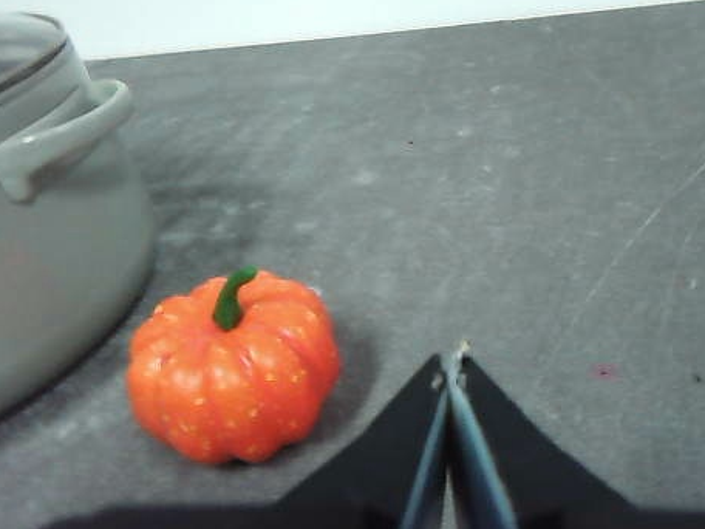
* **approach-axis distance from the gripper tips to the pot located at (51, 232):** 0.17 m
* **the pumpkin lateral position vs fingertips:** Left: 0.08 m
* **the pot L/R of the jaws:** Left
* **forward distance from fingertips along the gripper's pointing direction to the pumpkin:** 0.11 m
